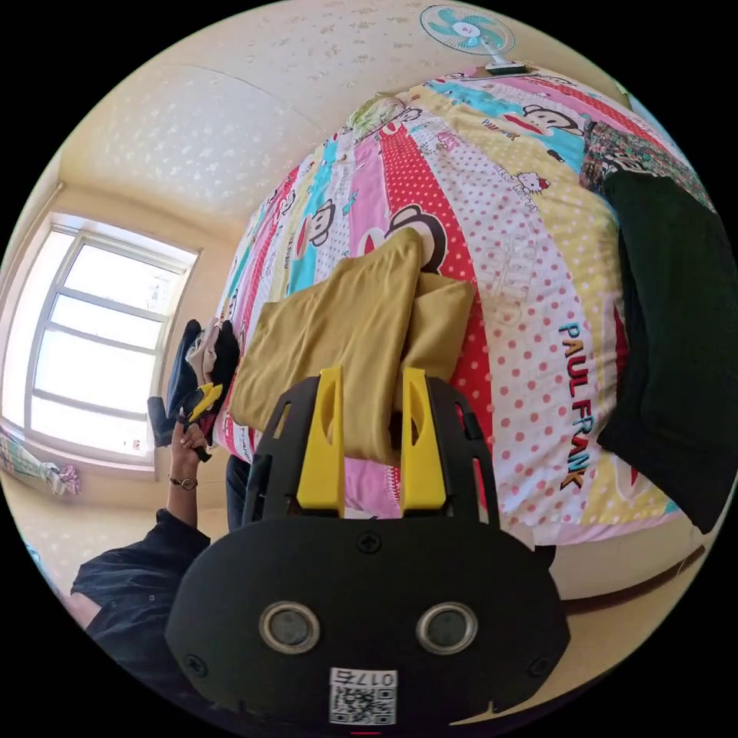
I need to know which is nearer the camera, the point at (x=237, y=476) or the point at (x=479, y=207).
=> The point at (x=479, y=207)
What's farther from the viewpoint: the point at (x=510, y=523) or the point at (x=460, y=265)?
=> The point at (x=460, y=265)
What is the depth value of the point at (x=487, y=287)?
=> 23.4 cm
